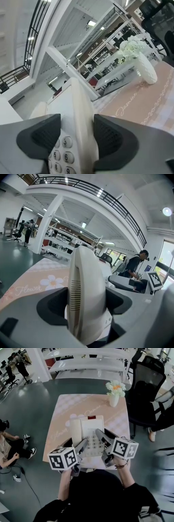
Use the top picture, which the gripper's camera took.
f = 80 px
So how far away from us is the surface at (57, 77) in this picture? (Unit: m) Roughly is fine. 5.22
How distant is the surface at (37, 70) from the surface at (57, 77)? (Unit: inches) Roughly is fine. 92
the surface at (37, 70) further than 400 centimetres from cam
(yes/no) no
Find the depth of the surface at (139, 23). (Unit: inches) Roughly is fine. 138
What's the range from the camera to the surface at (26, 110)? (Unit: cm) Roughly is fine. 354
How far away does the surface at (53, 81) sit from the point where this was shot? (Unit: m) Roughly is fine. 5.14
